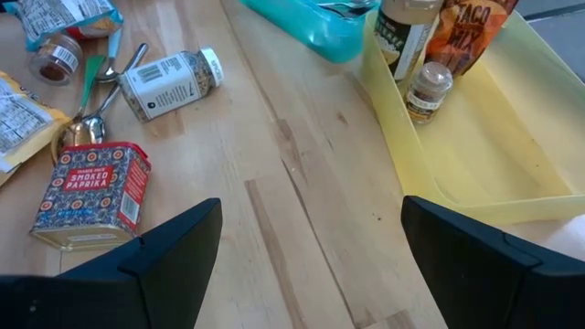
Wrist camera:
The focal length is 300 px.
### Hauling the white jar located at (168, 78) over to the orange taco-mix packet located at (468, 26), which side of the white jar located at (168, 78) is the trailing side, left or right?
A) left
B) right
A) left

### From the camera's view, which side of the white jar located at (168, 78) should you push, left or right, to slide it toward the small spice jar located at (429, 90)?
A) right
B) left
B) left

### Once the picture is rotated 180 degrees, which would have the larger top-origin y pixel value, the orange taco-mix packet located at (468, 26) or the small spice jar located at (429, 90)?
A) the small spice jar
B) the orange taco-mix packet
B) the orange taco-mix packet

### If the red paprika tin located at (90, 191) were pushed a little toward the left edge of the frame, would it get farther from the centre?
A) yes
B) no
A) yes

### Compared with panning left, does panning the camera right carry more or less chance of the small spice jar located at (429, 90) blocking the middle of the view?
A) less
B) more
B) more

